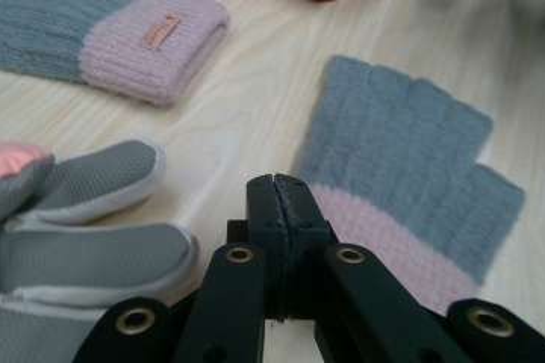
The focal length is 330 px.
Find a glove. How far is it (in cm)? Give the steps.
Location: (415, 203)
Endpoints: (310, 125), (502, 238)
Size in the image = √((502 − 310)² + (238 − 125)²) = 223 px
Real size ≈ 10.3 cm
Depth = focal length × real size ÷ size in the image = 330 × 10.3 ÷ 223 = 15.2 cm
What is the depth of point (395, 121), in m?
0.177
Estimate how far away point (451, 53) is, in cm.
21.3
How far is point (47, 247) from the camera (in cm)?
11.0
